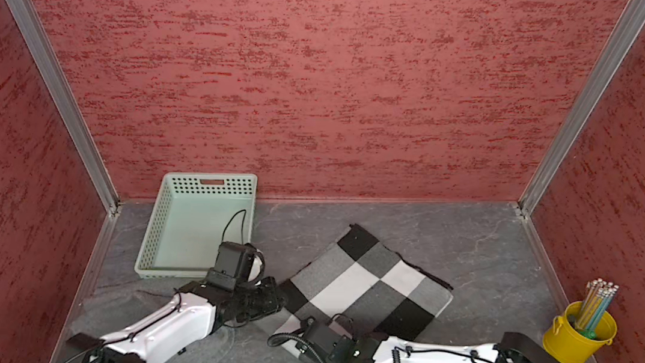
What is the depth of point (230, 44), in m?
0.908
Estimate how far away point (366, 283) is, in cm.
104.9
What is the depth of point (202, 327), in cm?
62.8
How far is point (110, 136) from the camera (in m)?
1.101
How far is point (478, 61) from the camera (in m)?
0.939
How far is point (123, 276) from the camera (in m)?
1.075
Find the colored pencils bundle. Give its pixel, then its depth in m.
(598, 294), 0.848 m
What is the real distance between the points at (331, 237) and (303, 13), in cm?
53.7
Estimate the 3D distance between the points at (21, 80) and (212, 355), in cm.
68.2
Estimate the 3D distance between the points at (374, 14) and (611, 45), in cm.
50.3
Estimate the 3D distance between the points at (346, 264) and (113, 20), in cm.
73.6
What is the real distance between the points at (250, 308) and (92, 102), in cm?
65.0
